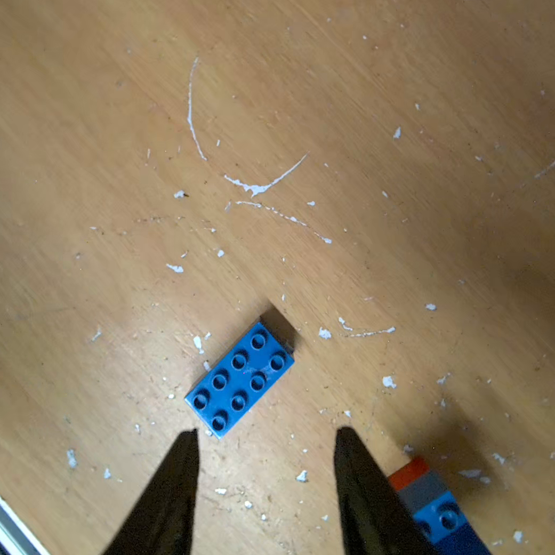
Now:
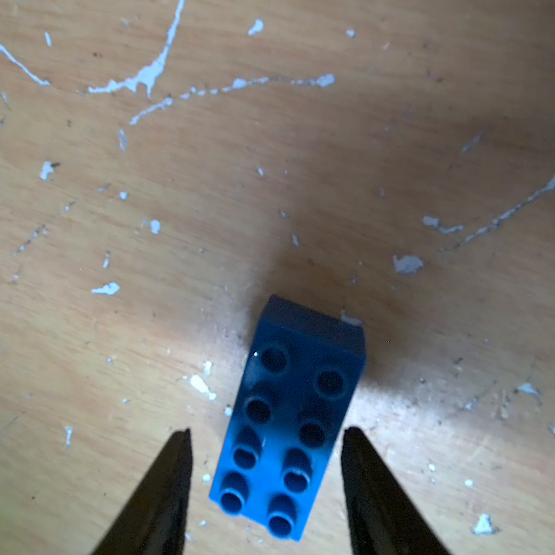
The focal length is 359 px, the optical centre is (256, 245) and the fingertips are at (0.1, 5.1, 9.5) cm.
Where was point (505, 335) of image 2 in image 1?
[349, 384]
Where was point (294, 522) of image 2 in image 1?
[224, 426]
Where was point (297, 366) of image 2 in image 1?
[265, 350]
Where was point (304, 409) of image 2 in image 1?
[258, 371]
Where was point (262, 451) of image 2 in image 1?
[228, 383]
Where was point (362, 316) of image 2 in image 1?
[295, 347]
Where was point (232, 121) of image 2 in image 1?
[282, 231]
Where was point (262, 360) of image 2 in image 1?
[251, 339]
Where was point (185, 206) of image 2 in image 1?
[241, 253]
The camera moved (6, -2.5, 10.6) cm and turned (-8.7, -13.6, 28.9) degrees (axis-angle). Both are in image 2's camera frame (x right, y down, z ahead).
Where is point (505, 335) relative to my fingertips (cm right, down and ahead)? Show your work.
In image 1: (349, 384)
Lens distortion: small, but non-square pixels can throw off triangulation
Depth ≈ 10.5 cm
Right of the camera = (x - centre x) × depth / focal length = (505 - 256) × 10.5 / 359 = 7.3 cm
Down from the camera = (y - centre y) × depth / focal length = (335 - 245) × 10.5 / 359 = 2.6 cm
From the fingertips = (right, down, depth) - fingertips = (7.3, 2.6, 10.5) - (0.1, 5.1, 9.5) = (7.2, -2.5, 1.0) cm
Would the fingertips close on that exact spot? no
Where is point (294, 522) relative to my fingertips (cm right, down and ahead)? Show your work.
In image 1: (224, 426)
Lens distortion: small
With the camera's turn undone = (224, 426) rotated by (8.7, 13.6, -28.9) degrees = (382, 341)
Parallax in y = 341 - 522 = -181 px
Pixels from centre = 341 - 245 = 96 px
Depth = (focal length × move down - pixels from centre × move ahead) / parallax = (359 × (-2.5) - 96 × 10.6) / (-181) = (-897.5 - 1017.6) / (-181) = -1915.1 / (-181) = 10.6 cm
Right of the camera ≈ 1.1 cm
Down from the camera ≈ 7.7 cm
From the fingertips = (right, down, depth) - fingertips = (1.1, 7.7, 10.6) - (0.1, 5.1, 9.5) = (1.0, 2.6, 1.1) cm
Would the fingertips close on that exact spot? no
